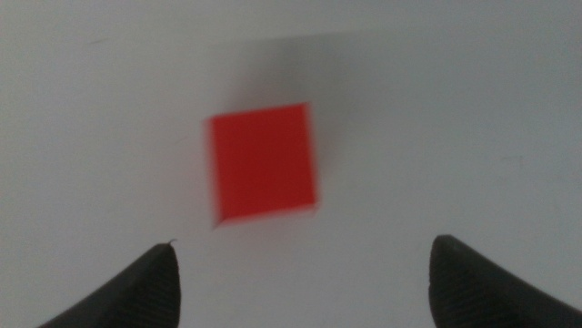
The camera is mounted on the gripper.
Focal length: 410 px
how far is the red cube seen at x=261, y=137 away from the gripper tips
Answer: approx. 9.3 centimetres
